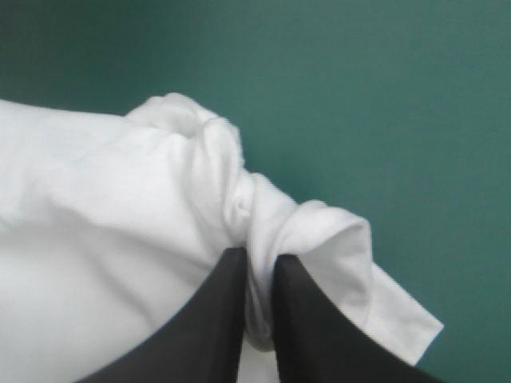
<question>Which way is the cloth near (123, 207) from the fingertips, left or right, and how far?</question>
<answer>4.9 centimeters left, more or less.</answer>
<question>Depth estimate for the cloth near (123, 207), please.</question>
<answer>Looks like 14.4 centimeters.</answer>
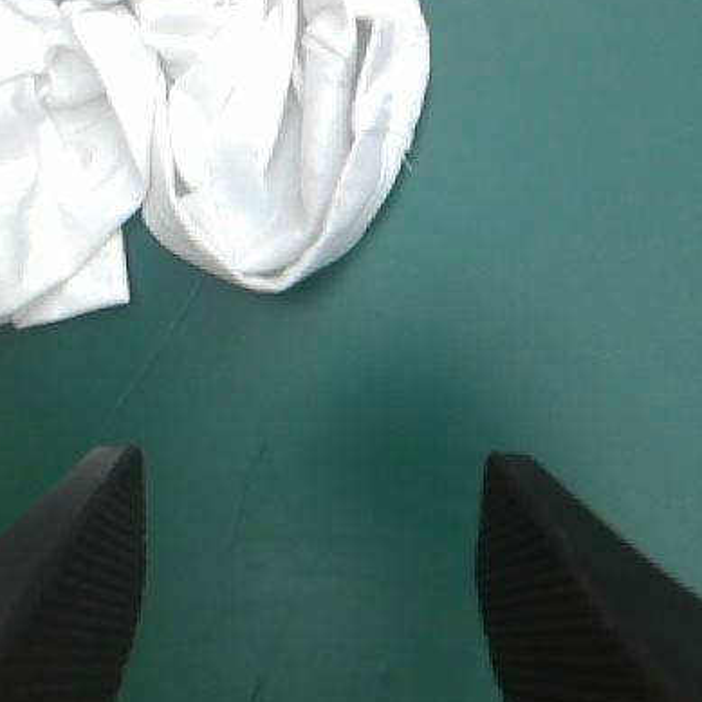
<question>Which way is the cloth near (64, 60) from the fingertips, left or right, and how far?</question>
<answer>7.5 centimeters left, more or less.</answer>
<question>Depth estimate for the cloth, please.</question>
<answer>Looks like 27.7 centimeters.</answer>
